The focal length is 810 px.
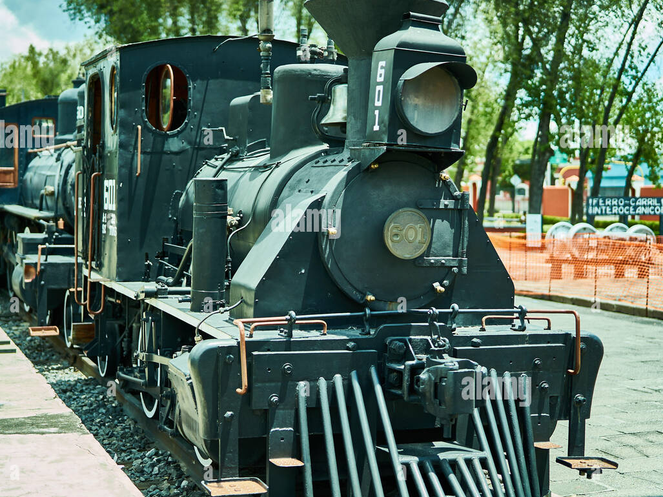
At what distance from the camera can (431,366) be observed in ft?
15.0

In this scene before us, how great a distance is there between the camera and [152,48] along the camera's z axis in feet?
23.4

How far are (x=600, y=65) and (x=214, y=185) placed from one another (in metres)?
23.2

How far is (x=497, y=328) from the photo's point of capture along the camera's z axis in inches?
208

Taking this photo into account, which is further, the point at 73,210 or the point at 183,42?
the point at 73,210

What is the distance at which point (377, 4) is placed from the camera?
503cm

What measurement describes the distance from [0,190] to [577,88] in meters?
15.6

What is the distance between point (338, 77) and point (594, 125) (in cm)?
2086

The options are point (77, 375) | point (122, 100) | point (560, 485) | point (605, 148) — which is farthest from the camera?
point (605, 148)

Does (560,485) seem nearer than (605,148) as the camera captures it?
Yes

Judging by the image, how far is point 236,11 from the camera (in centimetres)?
2464

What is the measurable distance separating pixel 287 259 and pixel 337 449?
1.20m

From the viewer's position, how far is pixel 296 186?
18.2 ft

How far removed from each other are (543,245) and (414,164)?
1599cm

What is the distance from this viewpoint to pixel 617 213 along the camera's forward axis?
2112cm

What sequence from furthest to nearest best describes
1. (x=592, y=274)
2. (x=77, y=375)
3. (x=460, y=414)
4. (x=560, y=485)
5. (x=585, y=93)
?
(x=585, y=93) > (x=592, y=274) > (x=77, y=375) > (x=560, y=485) > (x=460, y=414)

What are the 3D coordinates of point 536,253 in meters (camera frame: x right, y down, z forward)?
(5.08, 0.14, 20.23)

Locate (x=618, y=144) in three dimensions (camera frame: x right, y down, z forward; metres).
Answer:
(12.45, -4.52, 35.43)

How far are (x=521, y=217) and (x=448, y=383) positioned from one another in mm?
41871

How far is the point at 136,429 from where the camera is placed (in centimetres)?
750

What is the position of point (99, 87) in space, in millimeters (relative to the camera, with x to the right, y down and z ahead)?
(-2326, -1617, 8038)

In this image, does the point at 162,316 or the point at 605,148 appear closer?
the point at 162,316

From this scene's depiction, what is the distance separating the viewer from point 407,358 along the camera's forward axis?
15.5 feet
